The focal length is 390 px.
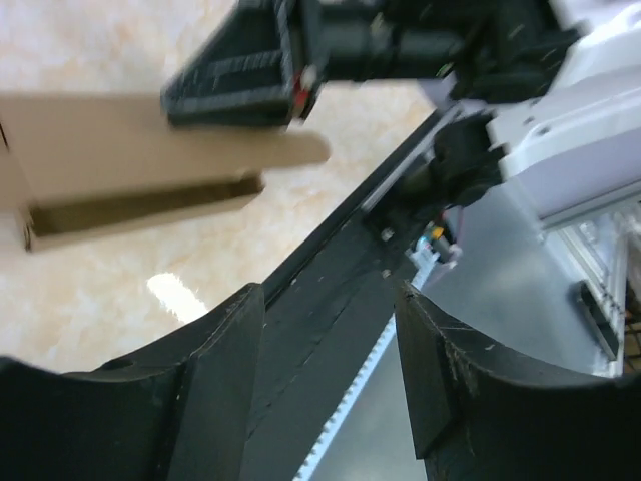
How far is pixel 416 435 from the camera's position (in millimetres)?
113

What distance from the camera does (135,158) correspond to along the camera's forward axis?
0.738 ft

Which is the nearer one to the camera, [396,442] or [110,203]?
[110,203]

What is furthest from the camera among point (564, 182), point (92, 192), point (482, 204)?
point (564, 182)

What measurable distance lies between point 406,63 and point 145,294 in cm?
26.6

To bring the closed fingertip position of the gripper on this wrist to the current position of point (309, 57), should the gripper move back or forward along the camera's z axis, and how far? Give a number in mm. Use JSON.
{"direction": "forward", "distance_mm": 90}

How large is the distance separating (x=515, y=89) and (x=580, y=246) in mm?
698

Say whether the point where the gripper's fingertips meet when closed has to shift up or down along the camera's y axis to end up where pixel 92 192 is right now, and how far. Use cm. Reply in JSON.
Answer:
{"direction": "up", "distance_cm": 4.4}

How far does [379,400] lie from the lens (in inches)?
15.78

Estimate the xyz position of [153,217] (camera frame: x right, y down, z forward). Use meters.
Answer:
(-0.138, -0.019, 0.312)

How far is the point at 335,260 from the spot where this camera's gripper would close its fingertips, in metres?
0.289

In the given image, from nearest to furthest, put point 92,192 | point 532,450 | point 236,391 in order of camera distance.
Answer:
point 532,450 < point 236,391 < point 92,192

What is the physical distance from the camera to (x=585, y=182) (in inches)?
27.36

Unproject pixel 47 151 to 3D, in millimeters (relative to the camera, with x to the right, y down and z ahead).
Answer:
(-143, -46, 199)

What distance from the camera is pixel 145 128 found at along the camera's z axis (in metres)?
0.240

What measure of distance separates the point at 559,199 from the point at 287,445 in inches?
26.42

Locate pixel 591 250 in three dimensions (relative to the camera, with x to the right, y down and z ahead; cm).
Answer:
(59.9, 2.0, 87.3)

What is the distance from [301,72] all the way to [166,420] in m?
0.225

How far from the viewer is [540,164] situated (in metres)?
0.707

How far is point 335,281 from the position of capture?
0.427 meters

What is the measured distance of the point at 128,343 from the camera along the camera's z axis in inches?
11.60

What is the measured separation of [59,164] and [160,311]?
15.2 cm

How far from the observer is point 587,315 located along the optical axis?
73.8 centimetres

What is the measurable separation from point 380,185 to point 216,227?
0.244 m

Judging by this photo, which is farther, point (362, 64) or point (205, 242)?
point (205, 242)

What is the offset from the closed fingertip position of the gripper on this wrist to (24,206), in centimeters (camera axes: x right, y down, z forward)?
(-14.3, -3.5, 3.4)

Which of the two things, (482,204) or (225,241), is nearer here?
(225,241)
